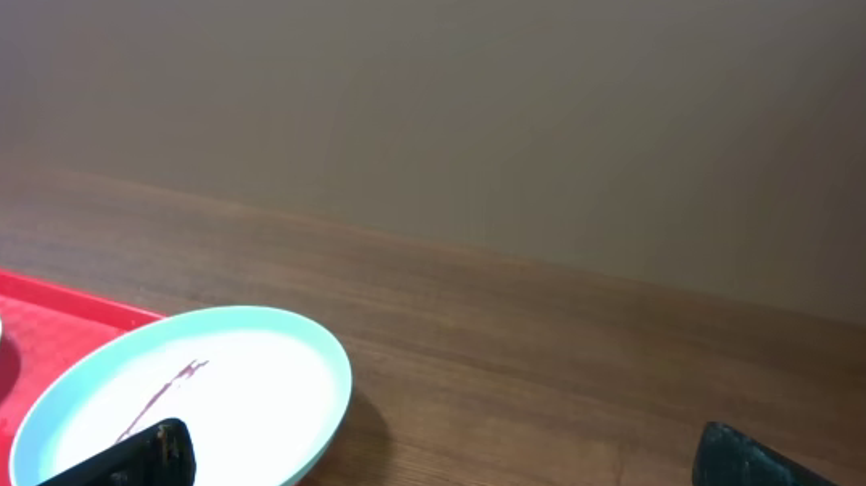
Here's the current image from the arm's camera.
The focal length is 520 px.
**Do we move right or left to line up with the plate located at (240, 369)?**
Left, as far as I can tell.

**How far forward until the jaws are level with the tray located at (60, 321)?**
About 10.7 in.

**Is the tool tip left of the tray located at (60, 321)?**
No.

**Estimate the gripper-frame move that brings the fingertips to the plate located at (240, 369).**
The gripper should go 5.7 in left, 6.0 in down and 8.9 in forward.

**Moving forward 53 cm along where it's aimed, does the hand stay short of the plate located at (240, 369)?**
No.

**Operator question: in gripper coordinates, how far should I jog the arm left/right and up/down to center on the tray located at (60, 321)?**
The in-plane displacement from the gripper axis to the tray located at (60, 321) amounts to 11.9 in left and 5.7 in down.

